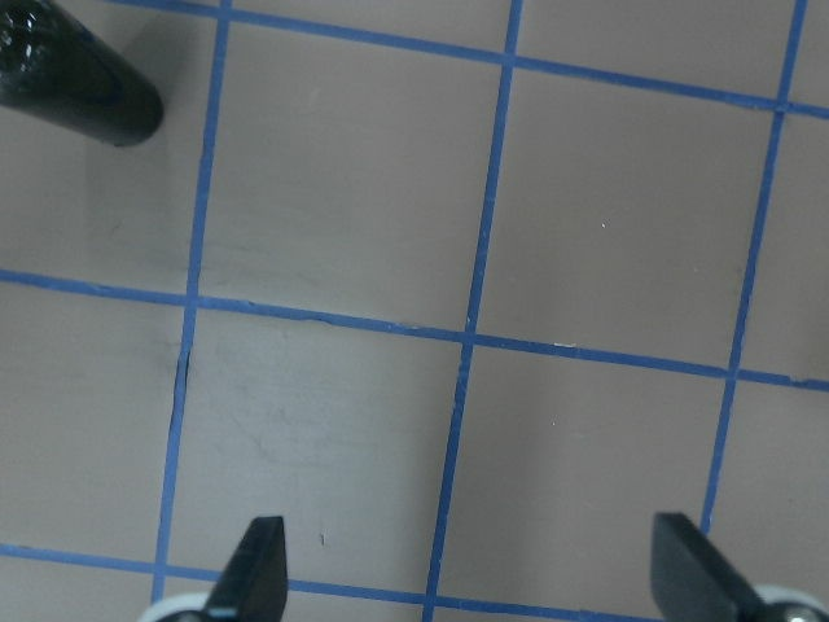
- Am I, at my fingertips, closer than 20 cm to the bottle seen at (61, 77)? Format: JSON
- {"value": false}
